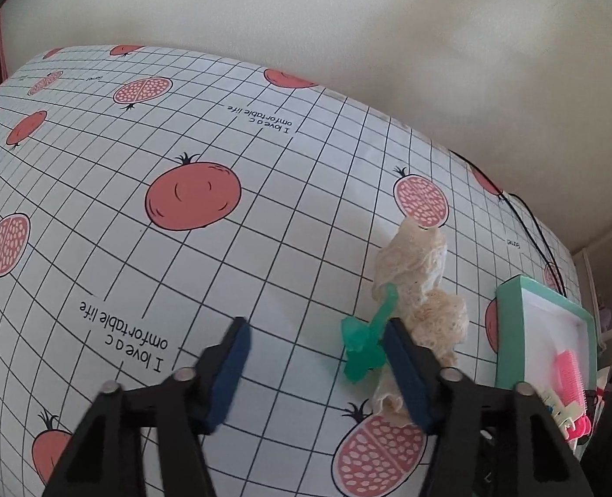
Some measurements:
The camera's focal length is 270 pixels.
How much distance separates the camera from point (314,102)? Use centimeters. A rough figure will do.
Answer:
Point (314,102) lies at roughly 26 centimeters from the camera.
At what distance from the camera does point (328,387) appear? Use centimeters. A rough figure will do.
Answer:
The camera is separated from point (328,387) by 14 centimeters.
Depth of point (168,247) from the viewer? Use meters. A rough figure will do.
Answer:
From the viewpoint of this photo, point (168,247) is 0.15 meters away.
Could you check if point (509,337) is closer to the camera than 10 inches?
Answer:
Yep
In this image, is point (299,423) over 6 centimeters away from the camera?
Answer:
Yep
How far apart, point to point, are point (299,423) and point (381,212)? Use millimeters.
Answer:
A straight line from point (299,423) to point (381,212) would be 164 millimeters long.
